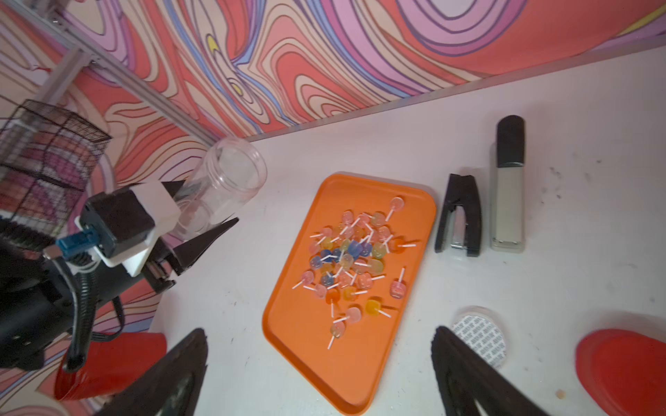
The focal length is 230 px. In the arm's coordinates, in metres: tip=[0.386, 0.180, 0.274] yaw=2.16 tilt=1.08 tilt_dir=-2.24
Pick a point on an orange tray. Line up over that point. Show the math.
Orange tray: at (343, 370)
Spot straight below the gripper: (425, 351)
Offset right in the picture ≈ -0.114 m
Offset up in the picture ≈ -0.021 m
Picture right, in the arm's axes = (cos(yaw), sin(yaw)) = (cos(2.16), sin(2.16)) = (-0.556, 0.831)
Picture up, in the arm's axes = (-sin(yaw), cos(yaw)) = (-0.831, -0.556)
Move = offset right × picture right + offset up × picture up = -0.114 × (-0.556, 0.831) + (-0.021) × (-0.831, -0.556) = (0.081, -0.083) m
Goal = tip + move = (0.386, 0.180) + (0.081, -0.083) = (0.467, 0.097) m
Distance to move = √(0.081² + (-0.083)²) = 0.116 m
Already lined up (within 0.02 m)? 0.116 ≥ 0.02, so no
